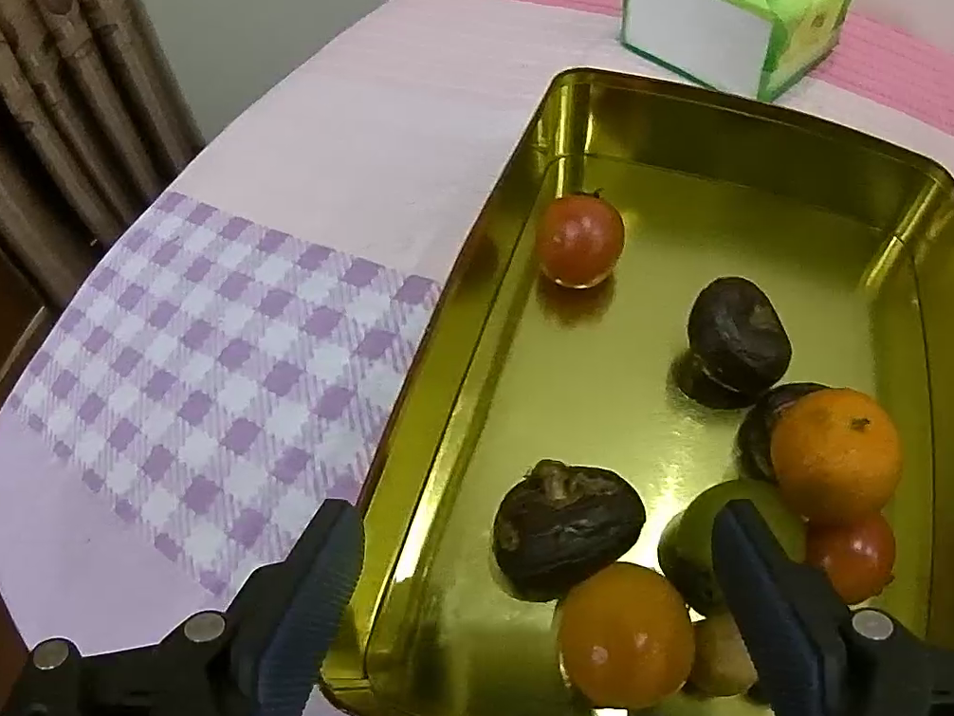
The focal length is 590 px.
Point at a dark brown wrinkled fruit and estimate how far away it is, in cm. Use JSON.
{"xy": [565, 521], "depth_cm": 13.9}
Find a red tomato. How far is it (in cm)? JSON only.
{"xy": [580, 238], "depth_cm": 19.7}
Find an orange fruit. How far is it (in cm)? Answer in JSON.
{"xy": [834, 452], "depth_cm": 13.0}
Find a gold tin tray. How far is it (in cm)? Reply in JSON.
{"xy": [844, 225], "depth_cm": 23.5}
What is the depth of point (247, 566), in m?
0.16
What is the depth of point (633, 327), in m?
0.21
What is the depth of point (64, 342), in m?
0.21
